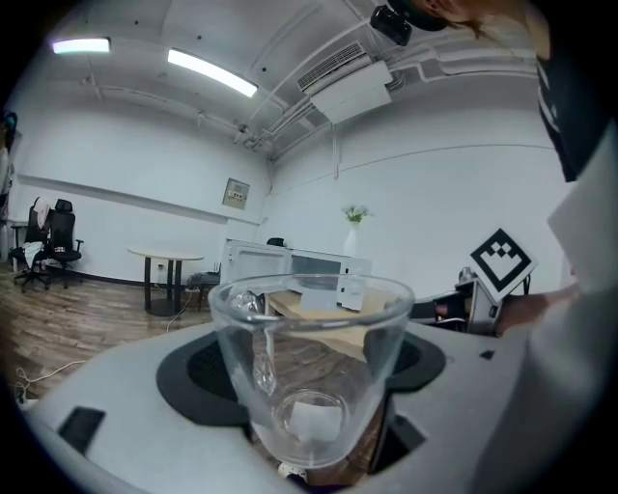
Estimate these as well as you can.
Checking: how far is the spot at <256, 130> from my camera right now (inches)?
About 92.1 in.
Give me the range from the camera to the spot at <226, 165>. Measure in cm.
About 245.9 cm.
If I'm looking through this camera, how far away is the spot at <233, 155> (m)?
About 2.516 m.
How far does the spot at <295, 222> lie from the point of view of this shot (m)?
About 2.302 m.
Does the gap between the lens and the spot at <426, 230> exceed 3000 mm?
No.
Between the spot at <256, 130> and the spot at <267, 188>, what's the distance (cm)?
About 127.3 cm.
